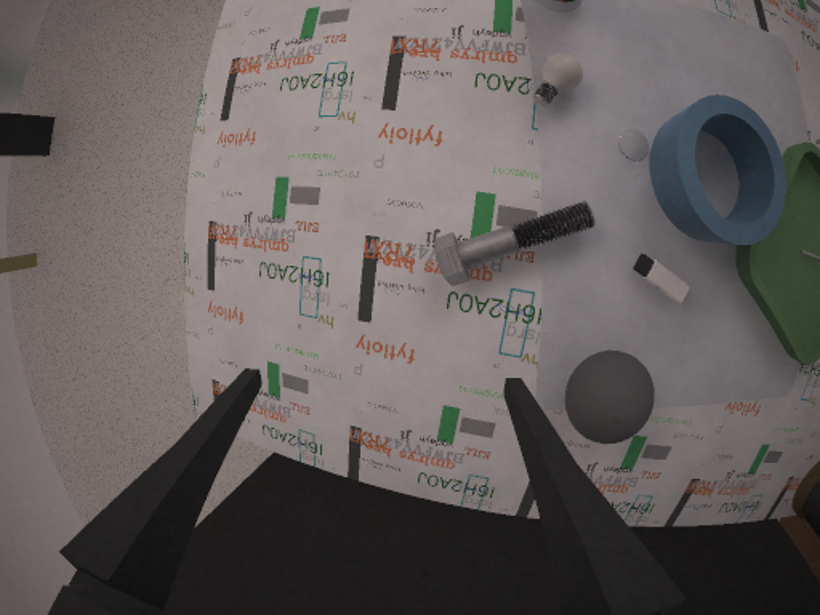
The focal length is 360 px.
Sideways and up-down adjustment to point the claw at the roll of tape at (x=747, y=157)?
268 millimetres right, 122 millimetres up.
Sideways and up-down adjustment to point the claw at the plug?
194 millimetres right, 19 millimetres up.
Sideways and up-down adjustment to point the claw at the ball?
135 millimetres right, 45 millimetres down.
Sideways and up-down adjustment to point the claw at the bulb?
112 millimetres right, 151 millimetres up.
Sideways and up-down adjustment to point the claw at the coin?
176 millimetres right, 112 millimetres up.
